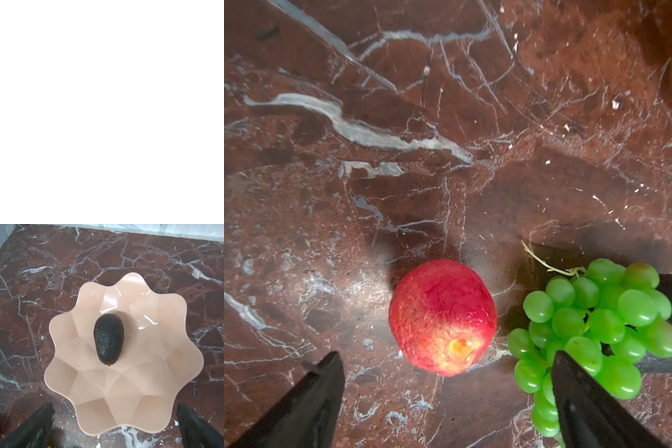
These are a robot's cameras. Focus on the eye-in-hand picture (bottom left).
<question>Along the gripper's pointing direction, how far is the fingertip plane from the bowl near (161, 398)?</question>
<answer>~6.5 cm</answer>
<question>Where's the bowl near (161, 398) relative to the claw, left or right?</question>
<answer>right</answer>
